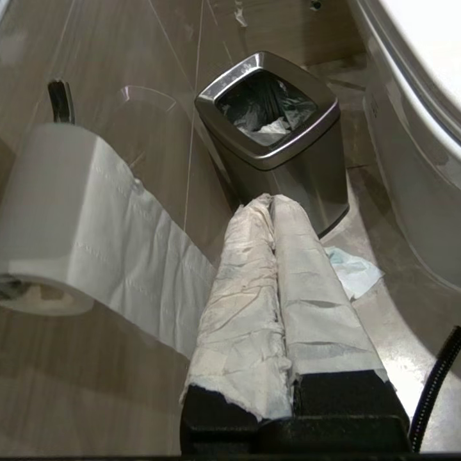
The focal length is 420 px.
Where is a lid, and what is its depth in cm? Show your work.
Pixel: (266, 82)
Edges: (224, 144), (309, 73)
Apparent size = √((309 − 224)² + (144 − 73)²) = 111 px
Physical size ≈ 19.0 cm
Depth = focal length × physical size / apparent size = 420 × 19.0 / 111 = 71.9 cm
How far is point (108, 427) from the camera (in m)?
0.38
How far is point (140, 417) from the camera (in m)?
0.43
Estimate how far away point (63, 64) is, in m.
0.36
